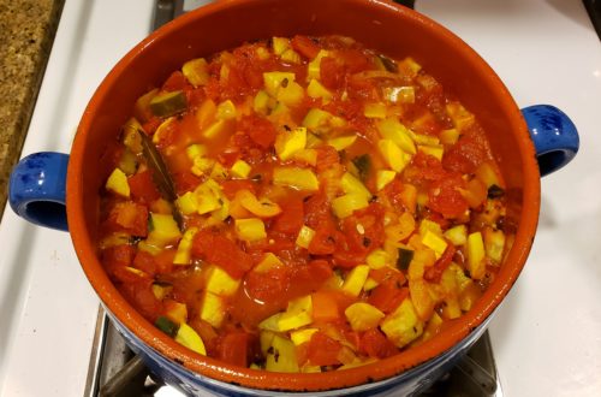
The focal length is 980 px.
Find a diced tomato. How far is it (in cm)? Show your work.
Pixel: (221, 253)
Edge pixels: (194, 237), (249, 268)
Size in the image = sqrt((249 - 194)**2 + (268 - 237)**2) = 63 px
Actual size ~ 3.3 cm
Depth = focal length * actual size / size in the image = 980 * 3.3 / 63 = 51.3 cm
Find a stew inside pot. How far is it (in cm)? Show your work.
Pixel: (304, 206)
Edge pixels: (102, 209), (503, 206)
Size in the image = sqrt((503 - 102)**2 + (209 - 206)**2) = 401 px
Actual size ~ 21.7 cm
Depth = focal length * actual size / size in the image = 980 * 21.7 / 401 = 53.0 cm
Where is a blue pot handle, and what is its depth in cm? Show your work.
Pixel: (40, 189)
Edge pixels: (37, 153), (42, 225)
Size in the image = sqrt((42 - 37)**2 + (225 - 153)**2) = 72 px
Actual size ~ 3.7 cm
Depth = focal length * actual size / size in the image = 980 * 3.7 / 72 = 50.4 cm
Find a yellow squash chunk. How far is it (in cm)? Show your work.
Pixel: (476, 255)
Edge pixels: (475, 232), (477, 279)
Size in the image = sqrt((477 - 475)**2 + (279 - 232)**2) = 47 px
Actual size ~ 2.5 cm
Depth = focal length * actual size / size in the image = 980 * 2.5 / 47 = 52.1 cm
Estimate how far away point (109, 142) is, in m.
0.554
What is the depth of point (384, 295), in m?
0.504
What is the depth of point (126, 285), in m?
0.503
